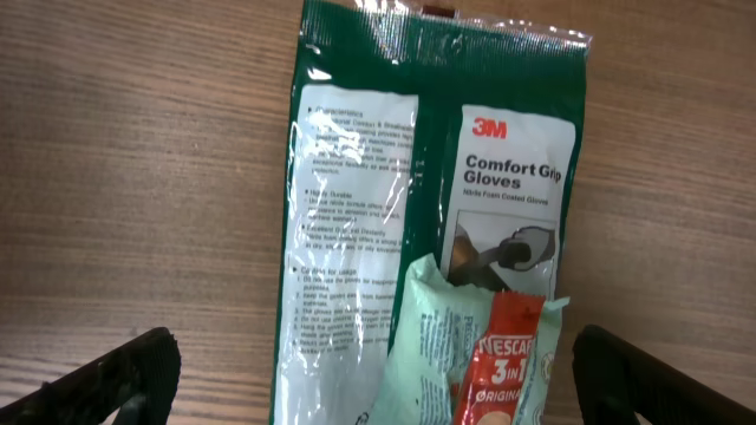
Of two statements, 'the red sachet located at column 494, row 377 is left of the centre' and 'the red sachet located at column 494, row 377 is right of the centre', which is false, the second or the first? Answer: the first
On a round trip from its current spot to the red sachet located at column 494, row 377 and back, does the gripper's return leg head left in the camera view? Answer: yes
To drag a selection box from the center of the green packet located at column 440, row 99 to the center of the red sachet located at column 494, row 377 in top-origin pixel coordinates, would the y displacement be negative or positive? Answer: positive
